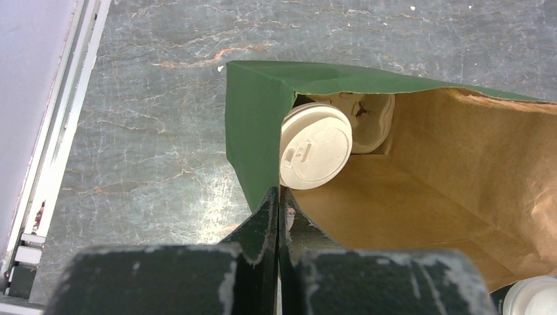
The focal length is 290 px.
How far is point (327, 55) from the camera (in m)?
0.442
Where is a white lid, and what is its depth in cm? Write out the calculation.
Location: (316, 137)
Edge pixels: (315, 103), (315, 187)
Span in the image = 187 - 103 = 84 px
True span ~ 7.8 cm
Depth = focal length * true span / span in the image = 290 * 7.8 / 84 = 26.9 cm
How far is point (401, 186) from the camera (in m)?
0.312
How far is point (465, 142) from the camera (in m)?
0.270
